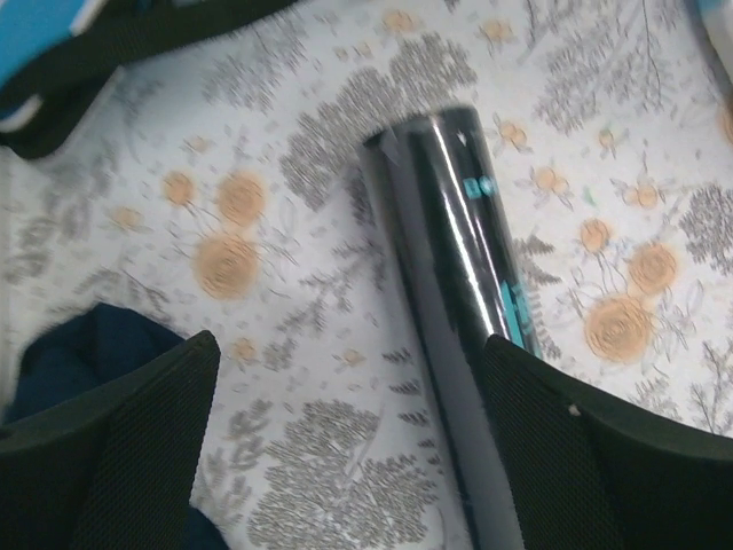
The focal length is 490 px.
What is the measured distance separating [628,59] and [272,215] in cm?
23.2

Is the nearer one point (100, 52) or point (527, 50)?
point (100, 52)

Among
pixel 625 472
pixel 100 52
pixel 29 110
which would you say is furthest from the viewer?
pixel 29 110

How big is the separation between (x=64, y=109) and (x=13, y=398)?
0.539 feet

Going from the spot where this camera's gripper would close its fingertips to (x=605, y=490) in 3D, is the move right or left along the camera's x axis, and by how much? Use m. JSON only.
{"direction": "right", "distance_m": 0.042}

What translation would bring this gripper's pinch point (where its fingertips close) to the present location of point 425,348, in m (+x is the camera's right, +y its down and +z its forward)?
(0.034, 0.017, 0.102)

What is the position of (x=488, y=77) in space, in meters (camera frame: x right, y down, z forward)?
(0.073, -0.118, 0.294)

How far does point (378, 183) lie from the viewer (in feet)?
0.812

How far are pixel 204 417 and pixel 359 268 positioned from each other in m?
0.172

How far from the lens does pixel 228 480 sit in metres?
0.297

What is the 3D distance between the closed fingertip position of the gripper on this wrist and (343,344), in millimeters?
149

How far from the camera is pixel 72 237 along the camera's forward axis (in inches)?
11.75

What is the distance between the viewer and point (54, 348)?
0.916ft

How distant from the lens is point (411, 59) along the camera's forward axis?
0.295m

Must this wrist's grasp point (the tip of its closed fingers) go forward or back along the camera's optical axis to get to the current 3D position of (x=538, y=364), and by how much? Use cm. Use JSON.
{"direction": "back", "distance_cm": 3.4}

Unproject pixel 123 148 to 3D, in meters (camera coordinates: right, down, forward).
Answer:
(-0.149, -0.077, 0.298)

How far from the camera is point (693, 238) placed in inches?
11.50

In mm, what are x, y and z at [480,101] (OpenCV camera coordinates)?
(68, -103, 295)

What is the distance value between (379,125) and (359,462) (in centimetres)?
20.3

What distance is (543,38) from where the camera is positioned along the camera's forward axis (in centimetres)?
29.4

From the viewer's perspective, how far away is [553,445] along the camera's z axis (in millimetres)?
97

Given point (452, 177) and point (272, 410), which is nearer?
point (452, 177)

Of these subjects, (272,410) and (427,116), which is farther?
(272,410)

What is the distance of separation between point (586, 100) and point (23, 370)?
367 millimetres

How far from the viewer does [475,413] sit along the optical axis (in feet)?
0.787

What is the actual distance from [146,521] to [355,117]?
0.248m

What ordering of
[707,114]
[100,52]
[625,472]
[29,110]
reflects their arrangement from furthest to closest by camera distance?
[707,114]
[29,110]
[100,52]
[625,472]
